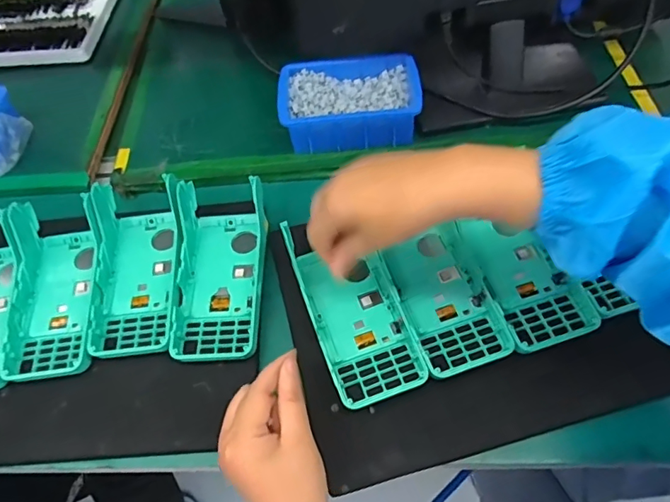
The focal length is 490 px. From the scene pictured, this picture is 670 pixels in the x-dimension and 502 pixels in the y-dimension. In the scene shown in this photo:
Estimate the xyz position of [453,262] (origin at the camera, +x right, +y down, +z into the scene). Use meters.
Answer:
(0.110, 0.011, 0.458)

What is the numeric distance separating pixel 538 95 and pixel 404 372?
354mm

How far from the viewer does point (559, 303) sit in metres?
0.430

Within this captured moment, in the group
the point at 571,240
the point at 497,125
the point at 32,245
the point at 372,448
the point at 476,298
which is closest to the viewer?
the point at 571,240

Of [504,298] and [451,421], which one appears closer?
[451,421]

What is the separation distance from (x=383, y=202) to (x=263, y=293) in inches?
7.00

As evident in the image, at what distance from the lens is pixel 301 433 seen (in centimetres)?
34.9

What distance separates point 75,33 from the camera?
2.233 feet

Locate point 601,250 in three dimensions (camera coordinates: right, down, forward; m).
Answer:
(0.156, 0.000, 0.290)

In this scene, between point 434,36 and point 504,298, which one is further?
point 434,36

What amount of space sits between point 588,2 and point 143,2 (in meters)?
0.594

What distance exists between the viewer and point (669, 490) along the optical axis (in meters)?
0.453

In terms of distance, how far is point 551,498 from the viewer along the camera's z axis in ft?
1.778

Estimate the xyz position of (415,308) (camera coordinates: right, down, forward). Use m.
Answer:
(0.072, 0.051, 0.440)

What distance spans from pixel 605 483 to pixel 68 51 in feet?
2.718

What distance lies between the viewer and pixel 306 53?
0.547 metres

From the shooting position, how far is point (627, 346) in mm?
409

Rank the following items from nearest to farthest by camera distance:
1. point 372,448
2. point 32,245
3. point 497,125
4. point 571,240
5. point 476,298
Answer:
point 571,240 < point 372,448 < point 476,298 < point 32,245 < point 497,125

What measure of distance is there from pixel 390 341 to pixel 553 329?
0.453 feet

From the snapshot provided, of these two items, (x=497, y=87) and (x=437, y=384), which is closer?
(x=437, y=384)

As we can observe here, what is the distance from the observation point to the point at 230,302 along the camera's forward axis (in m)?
0.458

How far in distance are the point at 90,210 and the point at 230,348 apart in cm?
19.4

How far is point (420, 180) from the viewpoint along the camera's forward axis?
34.1 centimetres
